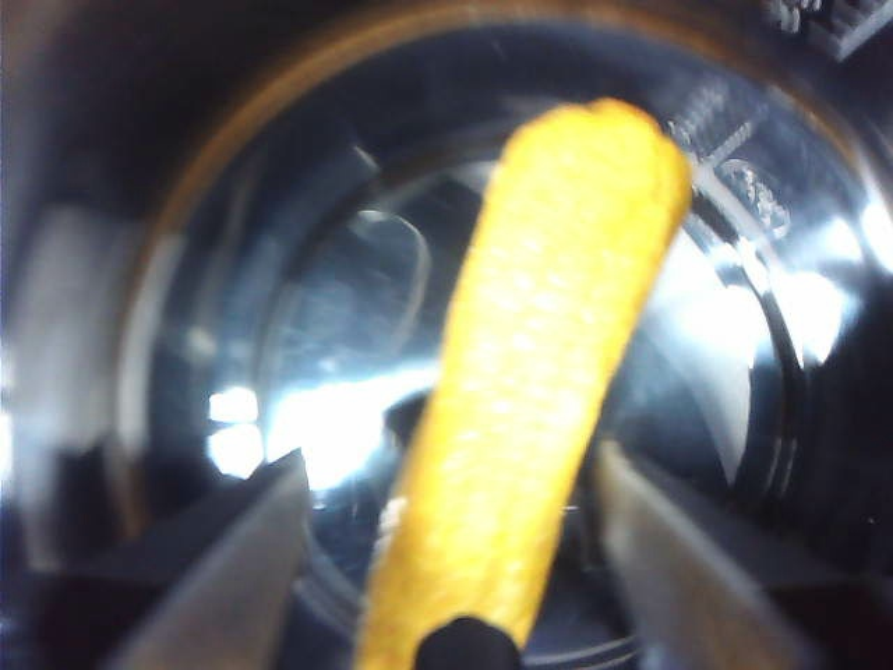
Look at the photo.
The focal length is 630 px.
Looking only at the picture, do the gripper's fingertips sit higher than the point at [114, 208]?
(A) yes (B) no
B
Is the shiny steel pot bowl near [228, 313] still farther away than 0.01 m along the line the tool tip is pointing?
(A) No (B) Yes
B
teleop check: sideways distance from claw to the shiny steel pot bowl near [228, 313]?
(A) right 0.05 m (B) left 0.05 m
B
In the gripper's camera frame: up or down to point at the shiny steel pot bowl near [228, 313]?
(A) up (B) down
A
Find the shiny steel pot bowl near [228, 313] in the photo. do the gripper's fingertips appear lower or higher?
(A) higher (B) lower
B
